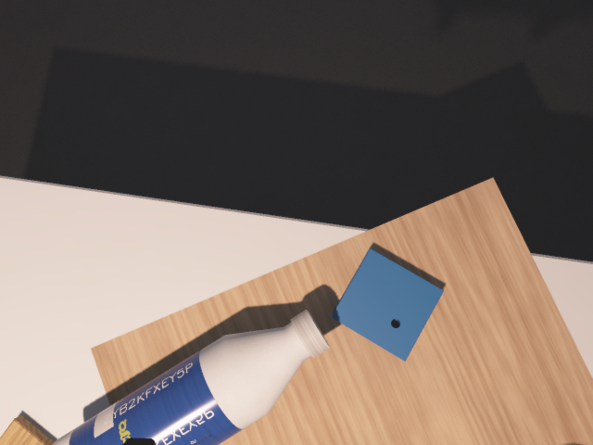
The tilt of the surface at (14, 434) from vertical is 90°.
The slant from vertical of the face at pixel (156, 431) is 88°.
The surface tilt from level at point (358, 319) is 0°.
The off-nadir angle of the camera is 8°.
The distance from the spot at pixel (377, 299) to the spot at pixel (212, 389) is 13 cm.
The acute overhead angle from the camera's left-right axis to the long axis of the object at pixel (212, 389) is 32°.
